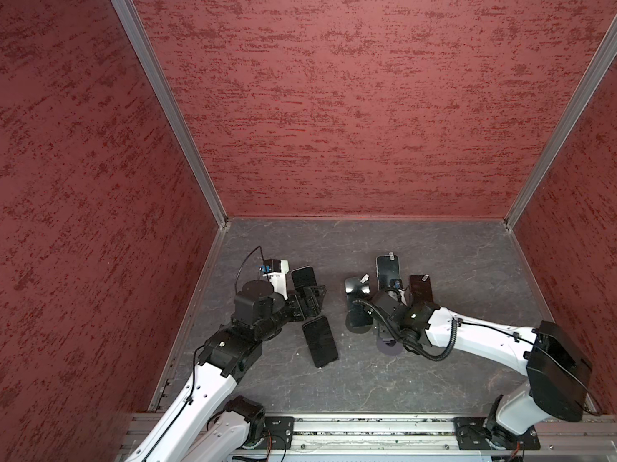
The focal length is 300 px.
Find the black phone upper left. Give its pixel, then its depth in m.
(300, 277), 0.912 m
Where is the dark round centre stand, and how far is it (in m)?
(360, 330), 0.924 m
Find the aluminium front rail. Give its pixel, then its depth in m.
(310, 432), 0.770 m
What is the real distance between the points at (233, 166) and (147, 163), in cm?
29.6
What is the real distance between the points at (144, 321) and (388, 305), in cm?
66.2
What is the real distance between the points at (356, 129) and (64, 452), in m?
1.029
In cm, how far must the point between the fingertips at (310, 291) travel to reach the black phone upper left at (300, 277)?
16.8
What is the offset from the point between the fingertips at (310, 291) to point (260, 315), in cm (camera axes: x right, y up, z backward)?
-6.5, -1.5, 19.4
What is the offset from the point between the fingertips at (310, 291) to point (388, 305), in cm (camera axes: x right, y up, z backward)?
18.3, -1.8, 9.1
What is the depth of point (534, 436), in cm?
75.2
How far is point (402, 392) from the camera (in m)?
0.823
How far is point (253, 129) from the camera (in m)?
0.962
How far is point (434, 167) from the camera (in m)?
1.068
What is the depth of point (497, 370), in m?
0.860
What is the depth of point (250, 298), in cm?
53.5
